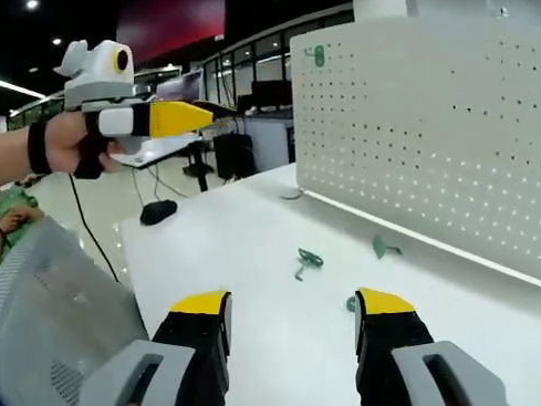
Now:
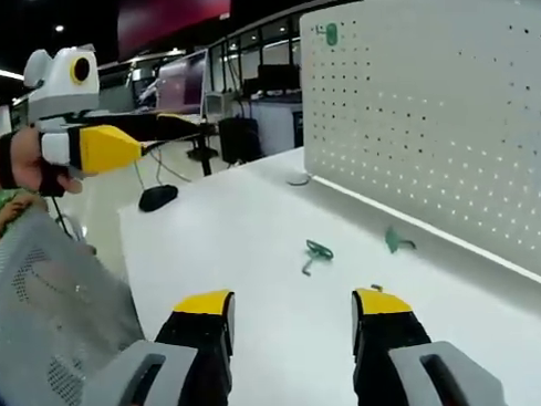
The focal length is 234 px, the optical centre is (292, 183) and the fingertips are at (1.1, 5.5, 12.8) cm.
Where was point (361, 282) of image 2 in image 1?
[356, 285]
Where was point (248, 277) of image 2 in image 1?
[244, 282]
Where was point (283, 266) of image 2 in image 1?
[277, 272]
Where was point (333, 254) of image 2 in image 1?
[323, 261]
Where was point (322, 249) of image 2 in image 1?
[313, 257]
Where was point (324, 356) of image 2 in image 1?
[316, 356]
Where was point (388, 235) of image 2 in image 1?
[376, 242]
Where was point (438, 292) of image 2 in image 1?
[423, 293]
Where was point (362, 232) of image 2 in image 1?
[350, 241]
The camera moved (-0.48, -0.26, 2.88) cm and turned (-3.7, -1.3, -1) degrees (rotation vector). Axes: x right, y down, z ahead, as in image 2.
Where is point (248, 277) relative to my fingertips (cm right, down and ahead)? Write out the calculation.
Same point in image 1: (244, 282)
Lens distortion: too large to triangulate
Estimated depth ≈ 28.1 cm
Right of the camera ≈ -5.7 cm
Down from the camera ≈ 12.0 cm
From the fingertips = (right, down, depth) - fingertips = (-5.7, 12.0, 28.1) - (1.1, 5.5, 12.8) = (-6.8, 6.5, 15.3) cm
Between the fingers? no
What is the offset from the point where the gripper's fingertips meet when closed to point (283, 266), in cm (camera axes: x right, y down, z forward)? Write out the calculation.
Same point in image 1: (277, 272)
Lens distortion: too large to triangulate
Estimated depth ≈ 29.8 cm
Right of the camera ≈ -1.2 cm
Down from the camera ≈ 10.9 cm
From the fingertips = (right, down, depth) - fingertips = (-1.2, 10.9, 29.8) - (1.1, 5.5, 12.8) = (-2.3, 5.4, 17.0) cm
Between the fingers? no
